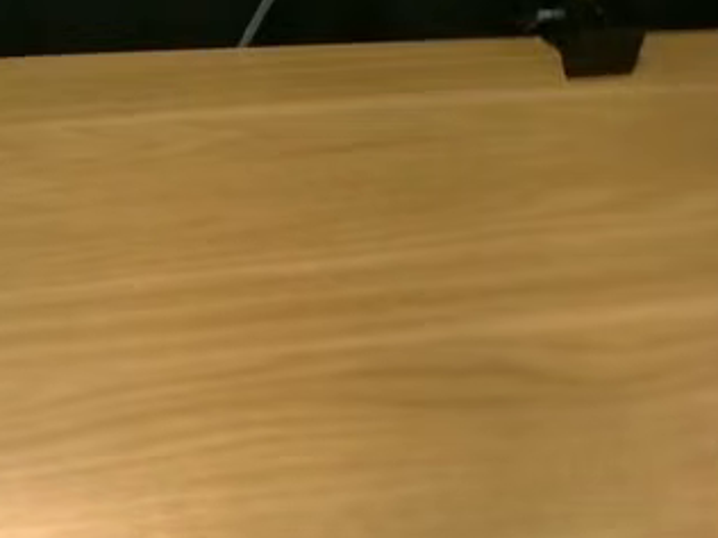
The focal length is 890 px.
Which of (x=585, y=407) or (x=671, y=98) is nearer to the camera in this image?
(x=585, y=407)

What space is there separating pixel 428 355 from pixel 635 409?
94 millimetres

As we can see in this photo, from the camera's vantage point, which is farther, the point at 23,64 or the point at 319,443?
the point at 23,64

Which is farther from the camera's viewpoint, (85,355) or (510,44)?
(510,44)

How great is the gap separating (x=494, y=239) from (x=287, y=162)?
0.398ft

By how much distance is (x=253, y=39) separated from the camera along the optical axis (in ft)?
2.099

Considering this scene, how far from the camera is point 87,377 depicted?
1.267 ft

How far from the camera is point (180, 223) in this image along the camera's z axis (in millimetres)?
456

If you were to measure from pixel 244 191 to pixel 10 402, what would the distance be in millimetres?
169

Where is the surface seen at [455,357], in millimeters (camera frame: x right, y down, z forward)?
(44, 41, 415)

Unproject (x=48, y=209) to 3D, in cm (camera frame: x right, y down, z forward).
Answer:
(-16.2, -3.1, 45.3)

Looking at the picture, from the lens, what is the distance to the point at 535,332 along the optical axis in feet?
1.409

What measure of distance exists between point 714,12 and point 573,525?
0.540m

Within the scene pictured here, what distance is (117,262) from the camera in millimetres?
433

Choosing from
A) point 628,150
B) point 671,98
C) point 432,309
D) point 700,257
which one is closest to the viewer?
point 432,309

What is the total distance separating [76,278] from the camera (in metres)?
0.424

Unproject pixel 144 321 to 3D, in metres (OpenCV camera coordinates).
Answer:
(-0.101, 0.024, 0.410)

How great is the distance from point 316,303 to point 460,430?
0.092m

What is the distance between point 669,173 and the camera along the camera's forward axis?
1.702 ft

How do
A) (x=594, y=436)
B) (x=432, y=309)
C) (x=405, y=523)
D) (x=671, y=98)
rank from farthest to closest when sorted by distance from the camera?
(x=671, y=98), (x=432, y=309), (x=594, y=436), (x=405, y=523)

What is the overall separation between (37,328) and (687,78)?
430 mm

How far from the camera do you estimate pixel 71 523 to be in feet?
1.115

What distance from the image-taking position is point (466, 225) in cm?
47.4
